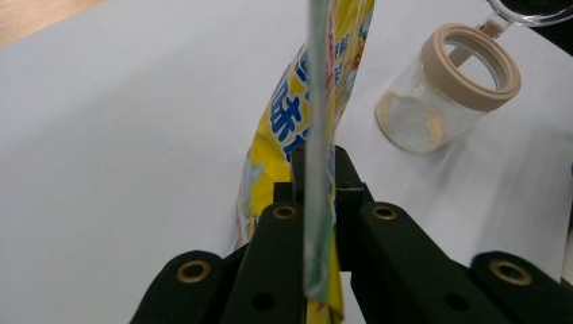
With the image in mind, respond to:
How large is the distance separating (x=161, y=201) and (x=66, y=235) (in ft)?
0.200

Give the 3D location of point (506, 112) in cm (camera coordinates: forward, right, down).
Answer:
(35.9, 27.1, -6.1)

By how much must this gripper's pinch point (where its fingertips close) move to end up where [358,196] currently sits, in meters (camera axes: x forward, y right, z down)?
(-0.029, 0.011, 0.008)

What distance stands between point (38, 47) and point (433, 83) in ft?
1.069

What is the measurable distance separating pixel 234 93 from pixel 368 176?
0.478ft

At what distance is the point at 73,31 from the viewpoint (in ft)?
0.856

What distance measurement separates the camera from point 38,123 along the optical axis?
21.9 centimetres

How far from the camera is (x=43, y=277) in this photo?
179 mm

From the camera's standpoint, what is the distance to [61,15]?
0.946 feet

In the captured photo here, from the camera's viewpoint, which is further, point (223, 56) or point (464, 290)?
point (223, 56)

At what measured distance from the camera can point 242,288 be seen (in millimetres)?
53

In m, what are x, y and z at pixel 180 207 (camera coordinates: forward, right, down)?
(0.218, -0.079, 0.033)

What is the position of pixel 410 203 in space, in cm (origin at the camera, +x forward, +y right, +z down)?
(27.0, 11.4, 3.8)

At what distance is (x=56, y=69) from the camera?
24.1 centimetres

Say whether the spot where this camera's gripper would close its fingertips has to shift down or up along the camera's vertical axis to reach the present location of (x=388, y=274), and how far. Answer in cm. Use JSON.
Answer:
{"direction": "down", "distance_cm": 2.1}

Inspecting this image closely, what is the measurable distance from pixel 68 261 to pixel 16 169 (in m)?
0.077

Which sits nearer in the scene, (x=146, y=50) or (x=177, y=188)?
(x=177, y=188)

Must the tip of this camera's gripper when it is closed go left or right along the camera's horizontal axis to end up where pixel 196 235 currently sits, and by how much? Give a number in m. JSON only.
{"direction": "left", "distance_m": 0.075}

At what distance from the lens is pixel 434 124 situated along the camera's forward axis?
255mm

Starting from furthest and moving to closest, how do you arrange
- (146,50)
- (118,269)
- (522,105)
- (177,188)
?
(522,105)
(146,50)
(177,188)
(118,269)

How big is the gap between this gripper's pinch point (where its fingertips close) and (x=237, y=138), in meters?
0.154

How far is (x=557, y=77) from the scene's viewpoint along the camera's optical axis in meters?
0.419

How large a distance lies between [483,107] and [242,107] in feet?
0.646

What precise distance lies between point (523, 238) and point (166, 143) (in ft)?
1.130

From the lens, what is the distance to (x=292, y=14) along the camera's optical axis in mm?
341

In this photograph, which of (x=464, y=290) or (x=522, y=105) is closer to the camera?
(x=464, y=290)

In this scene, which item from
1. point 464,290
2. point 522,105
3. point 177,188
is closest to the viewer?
point 464,290
